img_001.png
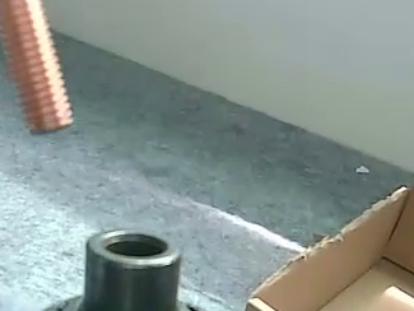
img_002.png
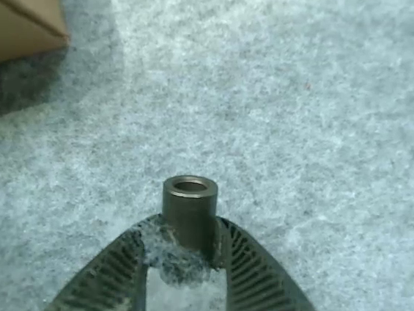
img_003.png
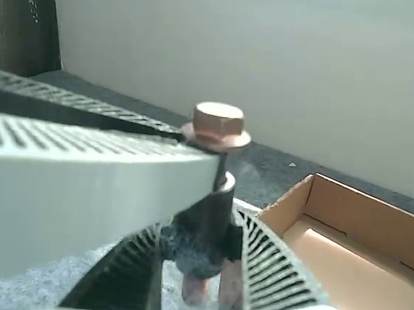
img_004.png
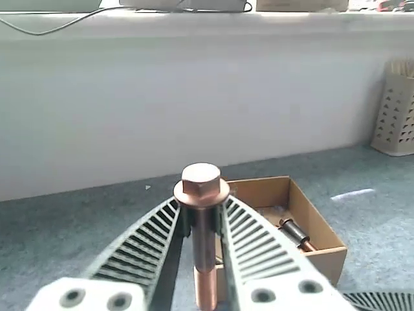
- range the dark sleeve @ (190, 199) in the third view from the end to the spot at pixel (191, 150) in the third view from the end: 0.046 m
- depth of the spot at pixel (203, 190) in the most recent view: 0.118 m
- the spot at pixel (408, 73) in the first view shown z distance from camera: 0.448 m
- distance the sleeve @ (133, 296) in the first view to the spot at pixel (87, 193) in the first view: 0.280 m
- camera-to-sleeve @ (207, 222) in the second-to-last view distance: 0.104 m
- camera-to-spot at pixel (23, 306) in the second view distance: 0.154 m
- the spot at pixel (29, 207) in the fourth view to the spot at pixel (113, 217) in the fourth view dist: 0.139 m
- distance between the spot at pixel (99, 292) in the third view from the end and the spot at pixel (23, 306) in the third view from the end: 0.097 m
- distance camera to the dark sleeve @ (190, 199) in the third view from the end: 0.102 m
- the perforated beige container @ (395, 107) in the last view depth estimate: 0.576 m
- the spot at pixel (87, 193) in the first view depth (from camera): 0.371 m
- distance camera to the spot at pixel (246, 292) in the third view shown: 0.082 m
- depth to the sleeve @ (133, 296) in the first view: 0.099 m
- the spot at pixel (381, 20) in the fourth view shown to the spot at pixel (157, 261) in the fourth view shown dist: 0.578 m
